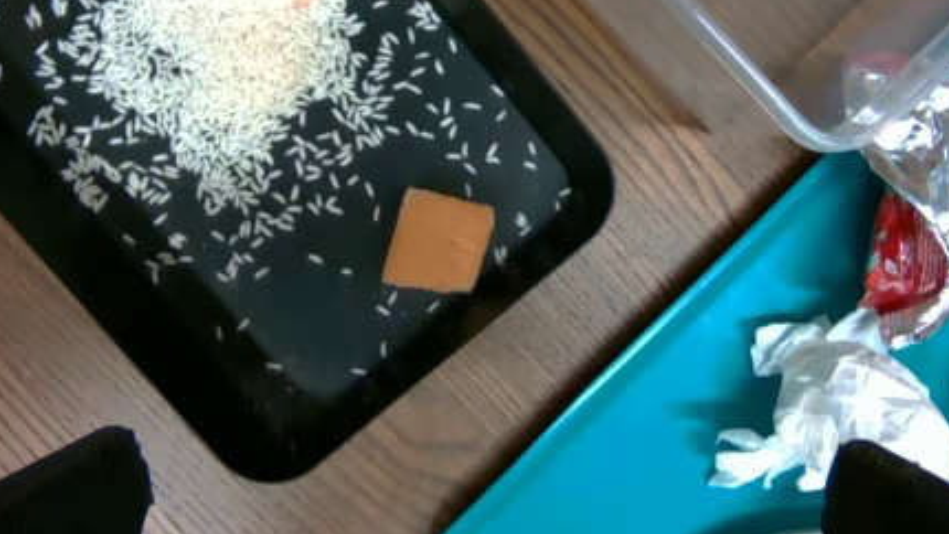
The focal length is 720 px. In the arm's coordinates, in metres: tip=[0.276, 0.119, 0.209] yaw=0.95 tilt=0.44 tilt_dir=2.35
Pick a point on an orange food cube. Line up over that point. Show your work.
Orange food cube: pixel (444, 223)
Going straight down, the gripper lands at: (446, 285)
Gap right in the image ≈ -0.001 m
Gap up in the image ≈ 0.025 m
Image right, in the arm's axes = (cos(yaw), sin(yaw)) = (cos(0.95), sin(0.95)) = (0.582, 0.813)
Image up, in the arm's axes = (-sin(yaw), cos(yaw)) = (-0.813, 0.582)
Move = gap right × image right + gap up × image up = -0.001 × (0.582, 0.813) + 0.025 × (-0.813, 0.582) = (-0.021, 0.014) m
Goal = tip + move = (0.276, 0.119) + (-0.021, 0.014) = (0.255, 0.133) m
Distance to move = √((-0.021)² + 0.014²) = 0.025 m
Lined up already (within 0.02 m)? 0.025 ≥ 0.02, so no
